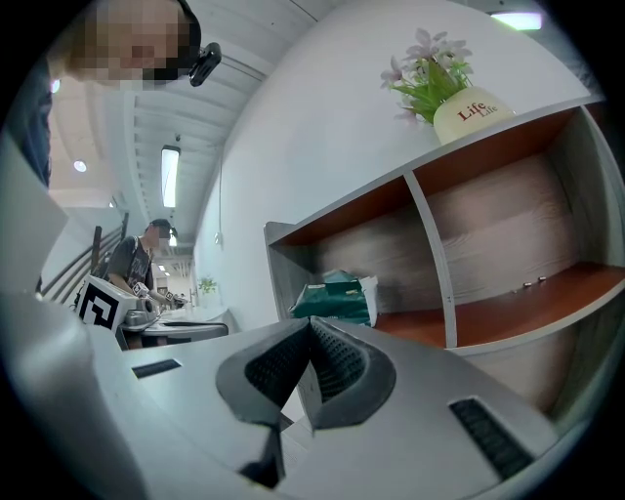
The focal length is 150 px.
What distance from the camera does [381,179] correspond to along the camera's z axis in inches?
6.47

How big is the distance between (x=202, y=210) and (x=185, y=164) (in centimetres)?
98.2

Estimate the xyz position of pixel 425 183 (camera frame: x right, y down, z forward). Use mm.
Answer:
(162, -92, 171)

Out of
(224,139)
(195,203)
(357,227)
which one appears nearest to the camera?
(357,227)

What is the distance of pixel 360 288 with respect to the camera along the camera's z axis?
0.804 ft

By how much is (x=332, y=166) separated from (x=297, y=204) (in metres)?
0.165

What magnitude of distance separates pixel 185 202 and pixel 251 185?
261.9 centimetres

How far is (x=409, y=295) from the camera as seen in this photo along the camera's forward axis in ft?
0.814

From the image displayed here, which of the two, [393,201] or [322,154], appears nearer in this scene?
[393,201]

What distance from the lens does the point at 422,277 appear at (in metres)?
0.234

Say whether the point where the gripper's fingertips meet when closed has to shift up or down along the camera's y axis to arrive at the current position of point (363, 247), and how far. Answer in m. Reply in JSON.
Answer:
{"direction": "up", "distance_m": 0.053}

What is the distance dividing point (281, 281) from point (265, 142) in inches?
29.14

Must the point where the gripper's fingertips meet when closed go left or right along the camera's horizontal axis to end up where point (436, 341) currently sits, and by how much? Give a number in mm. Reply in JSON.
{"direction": "right", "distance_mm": 157}

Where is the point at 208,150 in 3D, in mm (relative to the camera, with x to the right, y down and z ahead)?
(-1360, -1268, 1487)

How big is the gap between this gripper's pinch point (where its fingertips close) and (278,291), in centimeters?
23.8

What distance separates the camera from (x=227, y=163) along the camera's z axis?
3.963ft

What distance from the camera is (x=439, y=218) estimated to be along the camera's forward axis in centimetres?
21.2

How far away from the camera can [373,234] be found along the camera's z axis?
0.302 meters

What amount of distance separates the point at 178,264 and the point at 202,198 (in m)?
2.856

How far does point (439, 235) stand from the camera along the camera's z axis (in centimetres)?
21.4

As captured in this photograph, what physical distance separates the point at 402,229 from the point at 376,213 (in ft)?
0.203

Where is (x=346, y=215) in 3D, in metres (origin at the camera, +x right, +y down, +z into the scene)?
(0.059, -0.056, 0.249)

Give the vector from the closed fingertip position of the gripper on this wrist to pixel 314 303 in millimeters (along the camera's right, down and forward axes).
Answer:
(12, 47, 148)

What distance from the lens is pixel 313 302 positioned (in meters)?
0.255

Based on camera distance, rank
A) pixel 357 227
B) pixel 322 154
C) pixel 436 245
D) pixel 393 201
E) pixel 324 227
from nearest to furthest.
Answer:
pixel 436 245 < pixel 393 201 < pixel 324 227 < pixel 357 227 < pixel 322 154

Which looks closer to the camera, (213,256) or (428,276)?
(428,276)

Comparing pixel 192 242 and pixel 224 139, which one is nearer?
pixel 224 139
